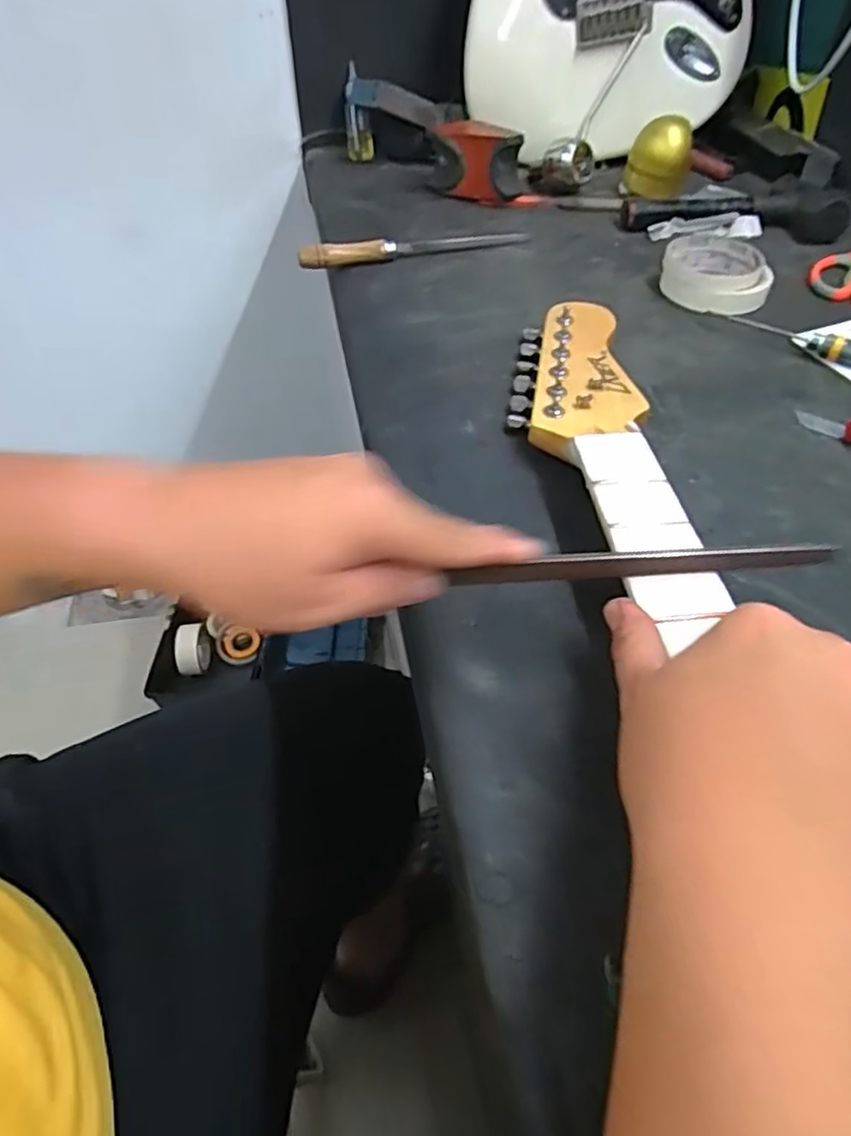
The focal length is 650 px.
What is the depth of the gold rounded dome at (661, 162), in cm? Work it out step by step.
Edges: (660, 116), (660, 200)
Real size ≈ 9.2 cm
Apparent size = 200 - 116 = 84 px
Depth = focal length × real size / apparent size = 650 × 9.2 / 84 = 71.2 cm
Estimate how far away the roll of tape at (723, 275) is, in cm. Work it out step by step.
Edges: (659, 277), (774, 277)
Real size ≈ 10.3 cm
Apparent size = 774 - 659 = 115 px
Depth = focal length × real size / apparent size = 650 × 10.3 / 115 = 58.2 cm
